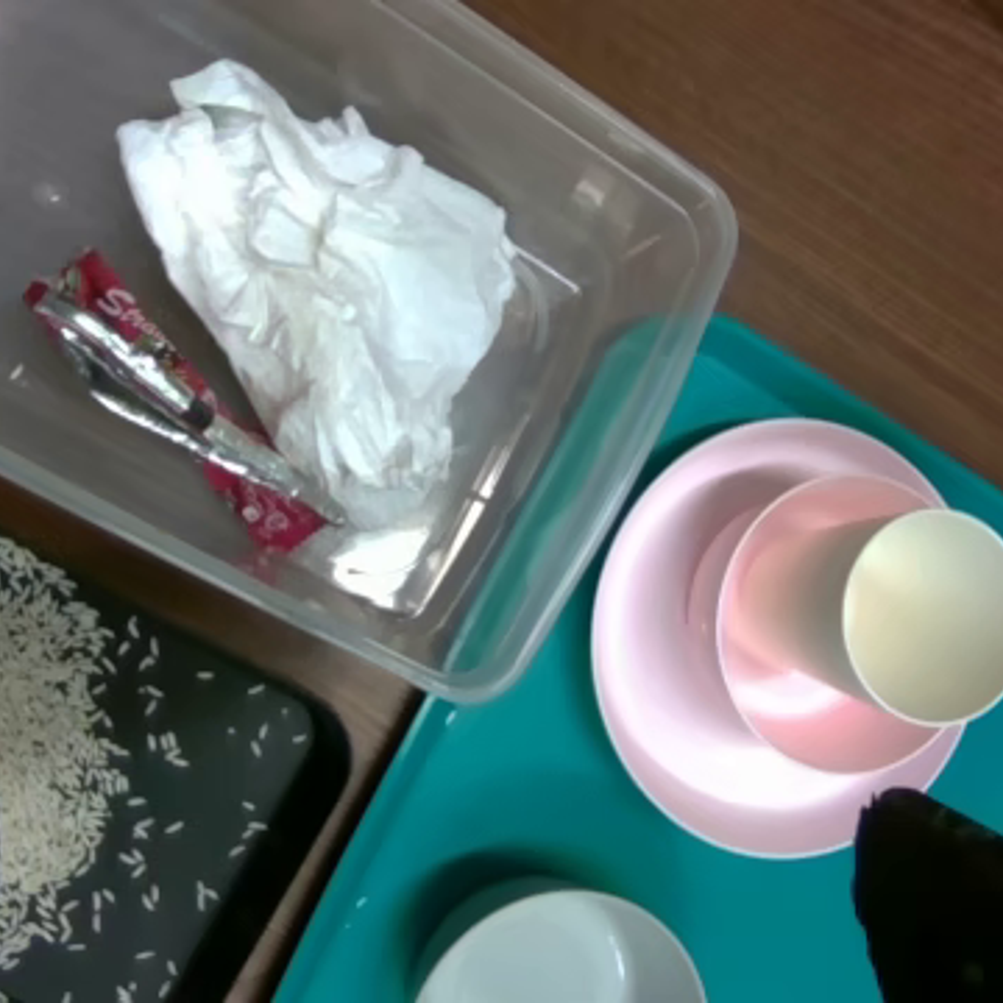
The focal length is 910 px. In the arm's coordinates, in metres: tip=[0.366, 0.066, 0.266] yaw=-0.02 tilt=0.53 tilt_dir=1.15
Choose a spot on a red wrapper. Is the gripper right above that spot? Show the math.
Red wrapper: pixel (280, 519)
Going straight down, the gripper lands at: (294, 633)
Gap right in the picture ≈ -0.001 m
Gap up in the picture ≈ 0.034 m
Picture right, in the arm's axes = (cos(yaw), sin(yaw)) = (cos(-0.02), sin(-0.02)) = (1.000, -0.020)
Picture up, in the arm's axes = (-sin(yaw), cos(yaw)) = (0.020, 1.000)
Move = gap right * picture right + gap up * picture up = -0.001 * (1.000, -0.020) + 0.034 * (0.020, 1.000) = (0.000, 0.034) m
New position = tip + move = (0.366, 0.066) + (0.000, 0.034) = (0.366, 0.100) m
Length of the move = sqrt(0.000^2 + 0.034^2) = 0.034 m
Lined up (within 0.02 m)? 0.034 >= 0.02, so no
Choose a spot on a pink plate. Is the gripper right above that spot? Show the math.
Pink plate: pixel (764, 806)
Going straight down, the gripper lands at: (294, 633)
Gap right in the picture ≈ 0.211 m
Gap up in the picture ≈ -0.090 m
Picture right, in the arm's axes = (cos(yaw), sin(yaw)) = (cos(-0.02), sin(-0.02)) = (1.000, -0.020)
Picture up, in the arm's axes = (-sin(yaw), cos(yaw)) = (0.020, 1.000)
Move = gap right * picture right + gap up * picture up = 0.211 * (1.000, -0.020) + (-0.090) * (0.020, 1.000) = (0.209, -0.094) m
New position = tip + move = (0.366, 0.066) + (0.209, -0.094) = (0.575, -0.028) m
Length of the move = sqrt(0.209^2 + (-0.094)^2) = 0.229 m
Lined up (within 0.02 m)? 0.229 >= 0.02, so no
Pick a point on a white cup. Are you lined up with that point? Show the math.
White cup: pixel (887, 608)
Going straight down, the gripper lands at: (294, 633)
Gap right in the picture ≈ 0.213 m
Gap up in the picture ≈ 0.003 m
Picture right, in the arm's axes = (cos(yaw), sin(yaw)) = (cos(-0.02), sin(-0.02)) = (1.000, -0.020)
Picture up, in the arm's axes = (-sin(yaw), cos(yaw)) = (0.020, 1.000)
Move = gap right * picture right + gap up * picture up = 0.213 * (1.000, -0.020) + 0.003 * (0.020, 1.000) = (0.213, -0.001) m
New position = tip + move = (0.366, 0.066) + (0.213, -0.001) = (0.579, 0.065) m
Length of the move = sqrt(0.213^2 + (-0.001)^2) = 0.213 m
Lined up (within 0.02 m)? 0.213 >= 0.02, so no
